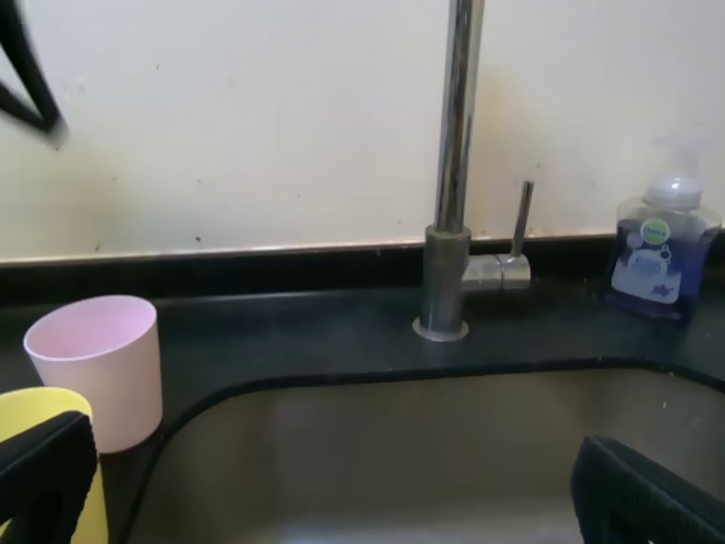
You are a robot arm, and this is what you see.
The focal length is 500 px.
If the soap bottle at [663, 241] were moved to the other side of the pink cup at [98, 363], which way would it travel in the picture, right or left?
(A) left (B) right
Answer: A
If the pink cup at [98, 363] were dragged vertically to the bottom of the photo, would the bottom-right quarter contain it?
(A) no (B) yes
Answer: A
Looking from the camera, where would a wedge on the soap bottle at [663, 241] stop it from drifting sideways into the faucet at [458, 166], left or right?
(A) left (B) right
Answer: A
